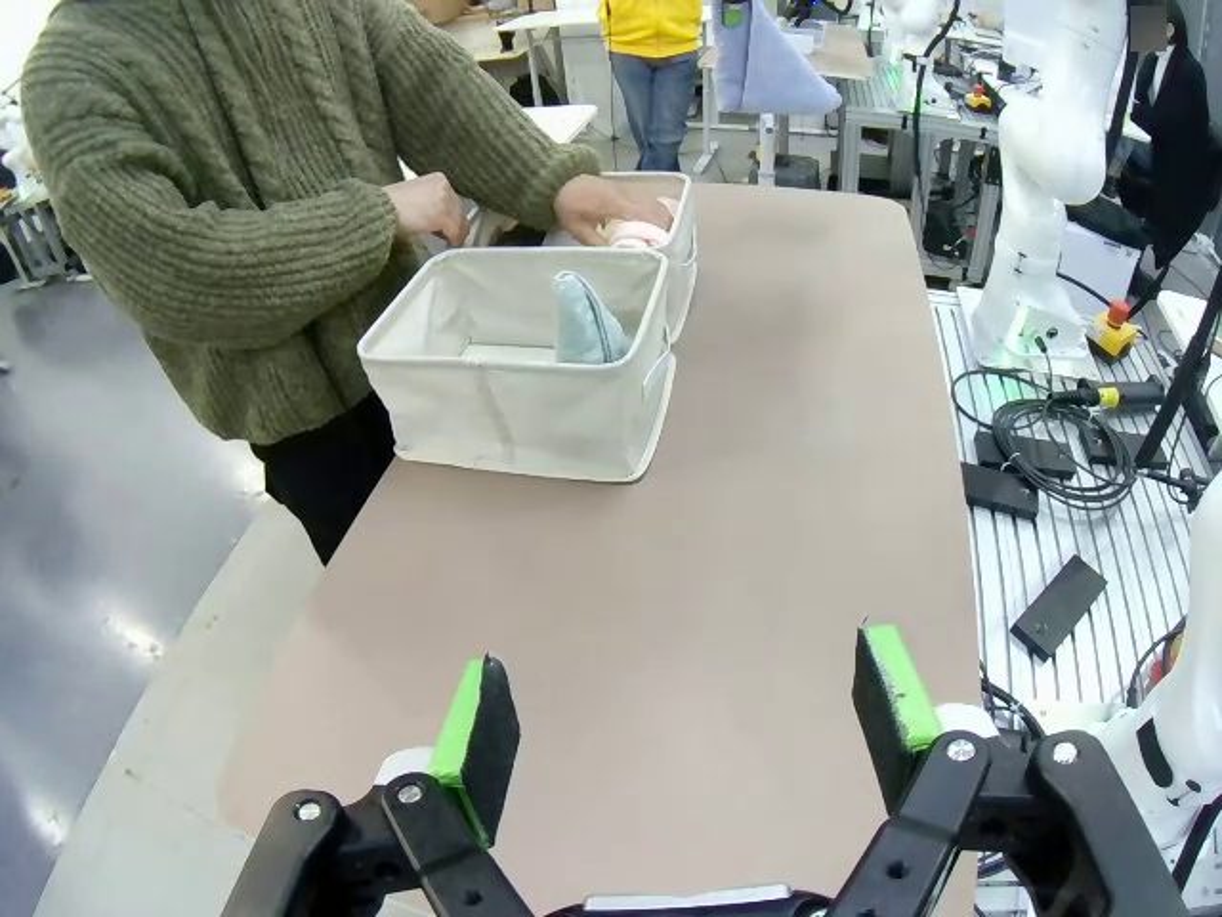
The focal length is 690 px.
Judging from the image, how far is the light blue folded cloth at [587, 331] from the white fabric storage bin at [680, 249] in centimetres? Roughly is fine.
Around 28cm

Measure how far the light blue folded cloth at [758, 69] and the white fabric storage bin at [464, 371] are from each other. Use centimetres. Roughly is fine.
Around 58cm

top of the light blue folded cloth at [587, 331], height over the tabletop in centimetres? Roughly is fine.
Around 20cm

